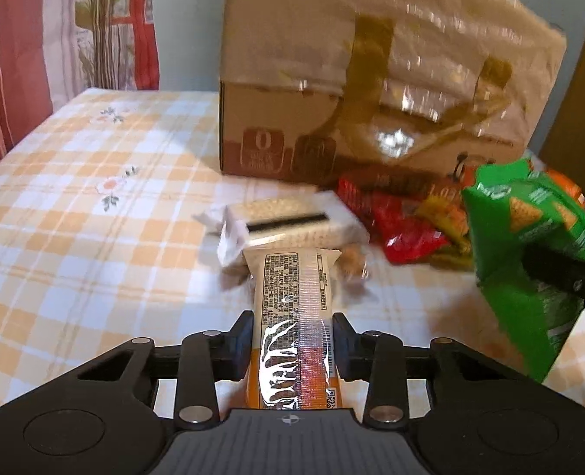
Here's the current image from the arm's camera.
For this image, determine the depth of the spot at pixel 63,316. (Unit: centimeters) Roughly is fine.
approximately 17cm
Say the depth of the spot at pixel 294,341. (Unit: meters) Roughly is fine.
approximately 0.13m
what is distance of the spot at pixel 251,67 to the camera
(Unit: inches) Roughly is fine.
approximately 9in
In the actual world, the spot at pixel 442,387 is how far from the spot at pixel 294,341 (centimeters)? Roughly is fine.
approximately 7cm
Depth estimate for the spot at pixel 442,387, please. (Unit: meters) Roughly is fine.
approximately 0.07m
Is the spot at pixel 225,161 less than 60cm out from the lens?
yes
